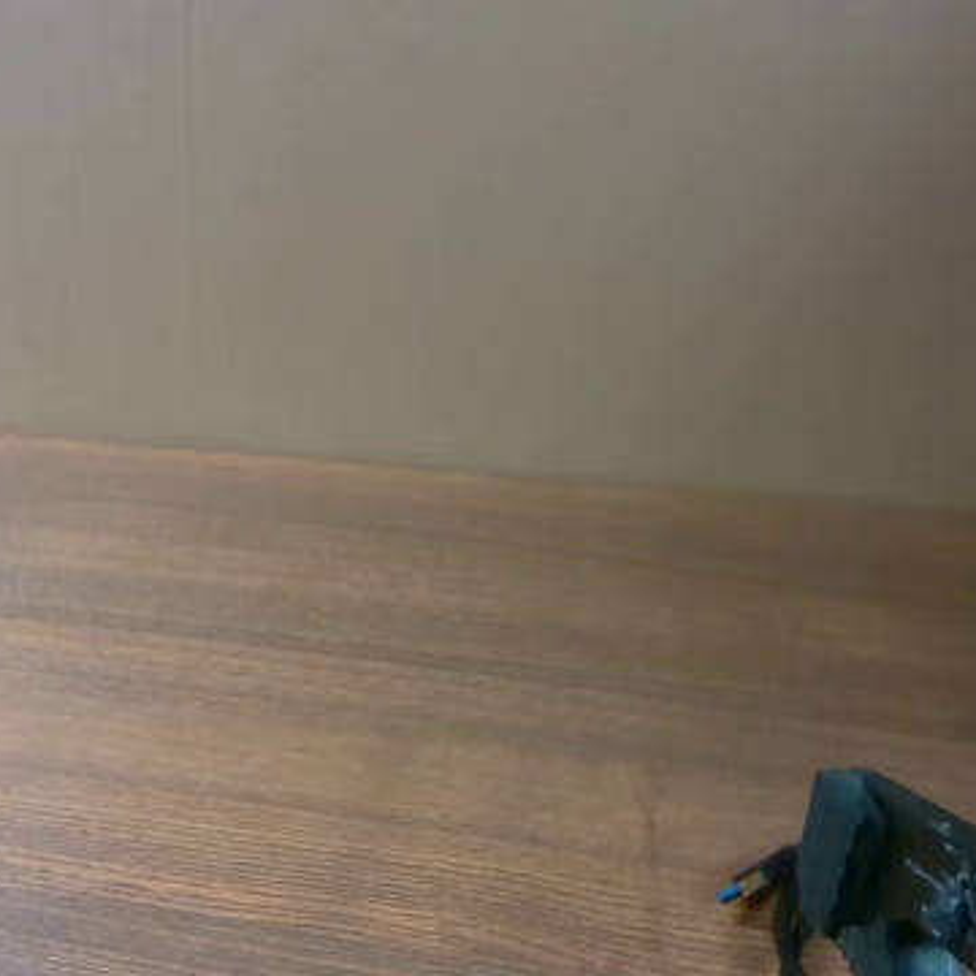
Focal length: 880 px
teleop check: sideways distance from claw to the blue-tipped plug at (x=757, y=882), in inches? 5.0 to the right
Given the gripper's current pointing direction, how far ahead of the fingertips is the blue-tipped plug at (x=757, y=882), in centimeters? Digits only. 15.5
